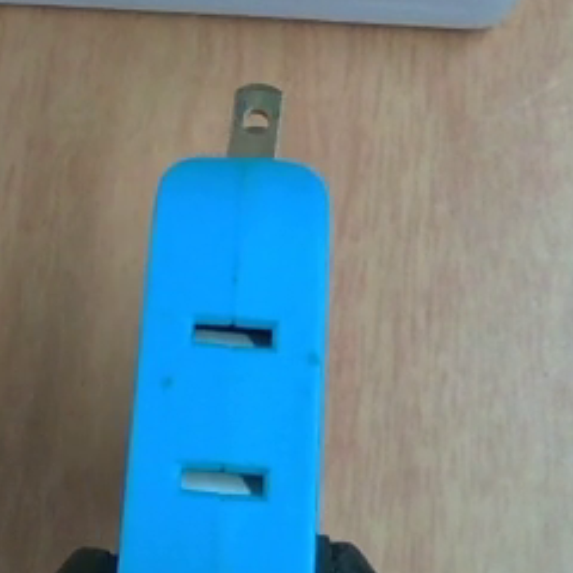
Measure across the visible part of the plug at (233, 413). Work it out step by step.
Physical size ≈ 1.6 cm
Endpoints: (135, 409), (321, 418)
Size in pixels = sqrt((321 - 135)^2 + (418 - 409)^2) = 186 px
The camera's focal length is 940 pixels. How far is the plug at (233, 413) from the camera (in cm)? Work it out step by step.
Depth = focal length * physical size / size in pixels = 940 * 1.6 / 186 = 8.1 cm
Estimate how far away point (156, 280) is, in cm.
8.4
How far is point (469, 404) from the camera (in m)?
0.183
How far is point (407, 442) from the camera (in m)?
0.182
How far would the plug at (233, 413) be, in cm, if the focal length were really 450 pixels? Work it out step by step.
Depth = focal length * physical size / size in pixels = 450 * 1.6 / 186 = 3.9 cm
